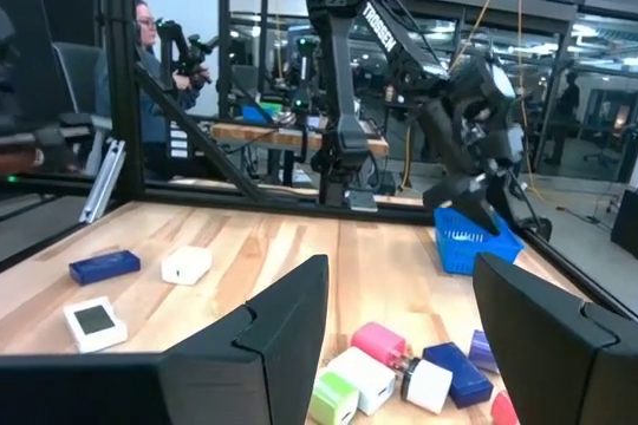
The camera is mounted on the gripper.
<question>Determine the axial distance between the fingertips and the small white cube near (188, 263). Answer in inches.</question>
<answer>It's 11.7 inches.</answer>
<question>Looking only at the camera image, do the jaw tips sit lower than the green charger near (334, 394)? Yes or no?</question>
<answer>No.</answer>
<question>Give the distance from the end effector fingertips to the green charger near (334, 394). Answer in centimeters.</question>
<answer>Approximately 21.0 centimeters.</answer>
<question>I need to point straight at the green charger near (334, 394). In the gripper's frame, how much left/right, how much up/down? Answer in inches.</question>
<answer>The sideways and vertical offset from the gripper's axis to the green charger near (334, 394) is 1.5 inches to the left and 6.7 inches down.</answer>
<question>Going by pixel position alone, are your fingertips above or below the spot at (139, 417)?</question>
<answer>The fingertips appear above the spot at (139, 417) in the shot.</answer>
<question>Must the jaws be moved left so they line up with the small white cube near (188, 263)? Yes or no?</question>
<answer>Yes</answer>
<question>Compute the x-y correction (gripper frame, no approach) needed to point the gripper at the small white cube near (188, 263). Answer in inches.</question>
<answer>The gripper should go 8.9 inches to the left and 6.3 inches down.</answer>
